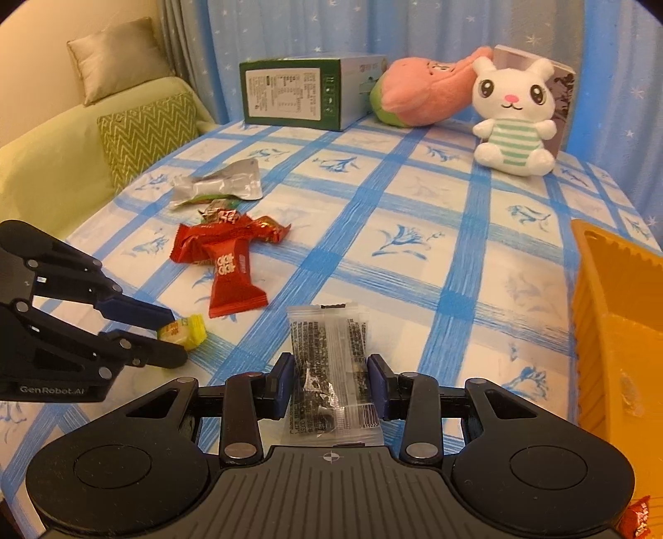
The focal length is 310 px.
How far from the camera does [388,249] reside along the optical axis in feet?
0.861

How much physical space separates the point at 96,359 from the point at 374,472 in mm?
133

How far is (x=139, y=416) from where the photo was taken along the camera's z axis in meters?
0.065

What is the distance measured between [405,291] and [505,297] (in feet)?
0.278

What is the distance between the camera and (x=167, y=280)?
24.7cm

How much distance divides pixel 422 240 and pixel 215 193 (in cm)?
22.5

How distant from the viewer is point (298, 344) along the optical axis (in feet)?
0.479

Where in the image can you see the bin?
(613, 324)

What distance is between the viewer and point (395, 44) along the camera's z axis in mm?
605

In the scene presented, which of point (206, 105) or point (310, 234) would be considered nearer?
point (310, 234)

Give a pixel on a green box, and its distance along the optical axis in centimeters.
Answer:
(307,93), 43.5 centimeters

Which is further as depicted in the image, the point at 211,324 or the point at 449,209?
the point at 449,209

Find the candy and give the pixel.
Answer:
[187,332]

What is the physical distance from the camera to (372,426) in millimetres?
119

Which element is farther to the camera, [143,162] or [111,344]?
[143,162]

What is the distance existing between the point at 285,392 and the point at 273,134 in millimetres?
466

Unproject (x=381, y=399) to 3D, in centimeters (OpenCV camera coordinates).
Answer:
(1.8, 3.9, 10.2)

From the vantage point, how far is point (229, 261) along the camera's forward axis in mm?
213

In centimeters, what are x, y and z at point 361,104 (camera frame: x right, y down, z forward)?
(5.8, -32.8, 49.0)

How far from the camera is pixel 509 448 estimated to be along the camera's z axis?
0.169ft
